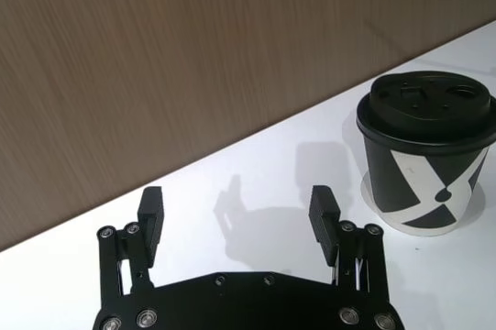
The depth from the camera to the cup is twenty-two centimetres.
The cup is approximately nine centimetres in width.
